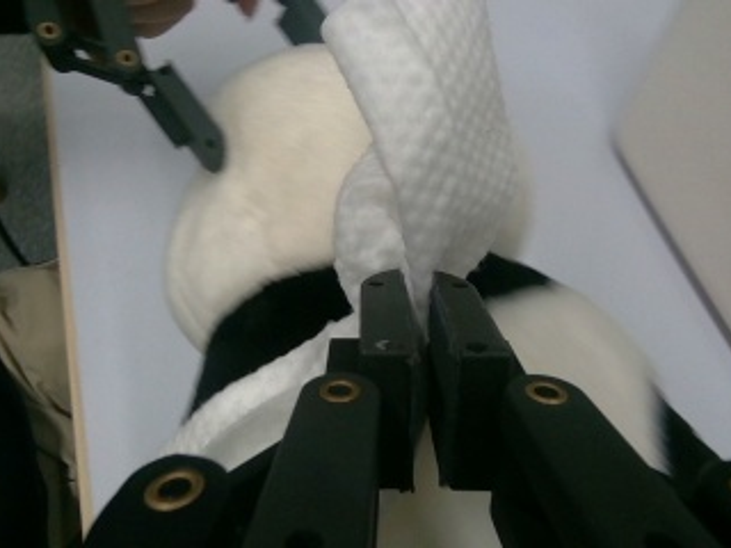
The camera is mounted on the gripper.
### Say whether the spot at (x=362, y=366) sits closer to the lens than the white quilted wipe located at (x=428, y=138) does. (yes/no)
yes

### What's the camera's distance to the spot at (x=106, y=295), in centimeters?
The camera is 26.8 cm from the spot at (x=106, y=295).

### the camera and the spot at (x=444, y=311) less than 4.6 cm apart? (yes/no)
no

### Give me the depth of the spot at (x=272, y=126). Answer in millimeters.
I'd say 169 mm.

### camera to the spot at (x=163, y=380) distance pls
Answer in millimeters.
246 mm.

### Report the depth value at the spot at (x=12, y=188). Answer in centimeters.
Approximately 113.0 cm.

